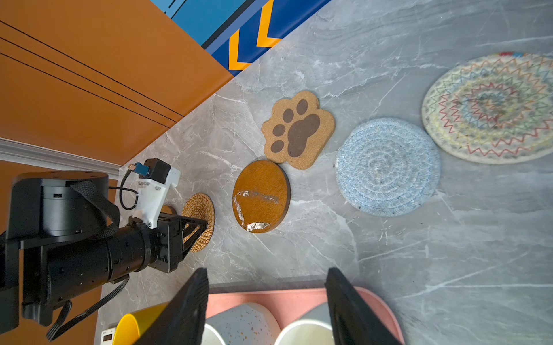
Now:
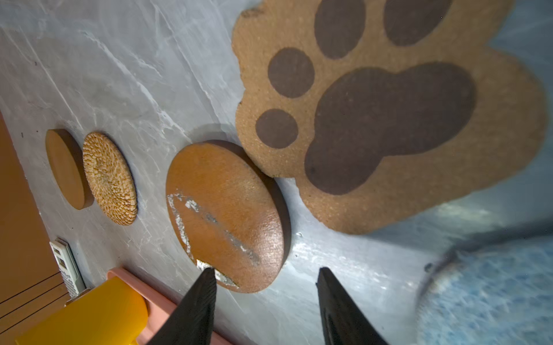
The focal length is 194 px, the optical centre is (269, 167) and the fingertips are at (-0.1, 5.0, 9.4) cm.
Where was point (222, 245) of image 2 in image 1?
[261, 204]
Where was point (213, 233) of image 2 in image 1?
[256, 201]
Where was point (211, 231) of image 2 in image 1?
[255, 200]
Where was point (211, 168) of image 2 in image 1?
[255, 170]
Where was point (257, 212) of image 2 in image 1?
[275, 176]
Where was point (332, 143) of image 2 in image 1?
[294, 141]
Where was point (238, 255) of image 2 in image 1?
[268, 204]
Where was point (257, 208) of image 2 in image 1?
[275, 175]
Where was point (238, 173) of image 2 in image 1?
[266, 165]
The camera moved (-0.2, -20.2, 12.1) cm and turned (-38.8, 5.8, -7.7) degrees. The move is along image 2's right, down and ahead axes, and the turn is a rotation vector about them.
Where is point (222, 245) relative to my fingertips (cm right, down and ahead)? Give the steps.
In image 1: (261, 204)
Lens distortion: small
Corrected for the turn = (261, 204) rotated by (38.8, -5.8, 7.7) degrees = (243, 61)
Disparity in y = 61 - 245 = -184 px
Pixels from centre = 61 - 167 = -106 px
Depth = (focal length * move down - pixels from centre * move ahead) / disparity = (194 * (-20.2) - (-106) * 12.1) / (-184) = (-3918.8 - (-1282.6)) / (-184) = -2636.2 / (-184) = 14.3 cm
Right of the camera ~ -3.5 cm
Down from the camera ~ 5.4 cm
Offset = (right, down, depth) - fingertips = (-3.5, 5.4, 14.3) - (-0.1, 5.0, 9.4) = (-3.4, 0.4, 4.9) cm
Between the fingers? no
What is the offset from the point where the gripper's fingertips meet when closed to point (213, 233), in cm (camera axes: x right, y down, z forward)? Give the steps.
In image 1: (256, 201)
Lens distortion: small
Corrected for the turn = (256, 201) rotated by (38.8, -5.8, 7.7) degrees = (237, 56)
Disparity in y = 56 - 233 = -177 px
Pixels from centre = 56 - 167 = -111 px
Depth = (focal length * move down - pixels from centre * move ahead) / disparity = (194 * (-20.2) - (-111) * 12.1) / (-177) = (-3918.8 - (-1343.1)) / (-177) = -2575.7 / (-177) = 14.6 cm
Right of the camera ~ -4.2 cm
Down from the camera ~ 4.7 cm
Offset = (right, down, depth) - fingertips = (-4.2, 4.7, 14.6) - (-0.1, 5.0, 9.4) = (-4.1, -0.3, 5.2) cm
Between the fingers? no
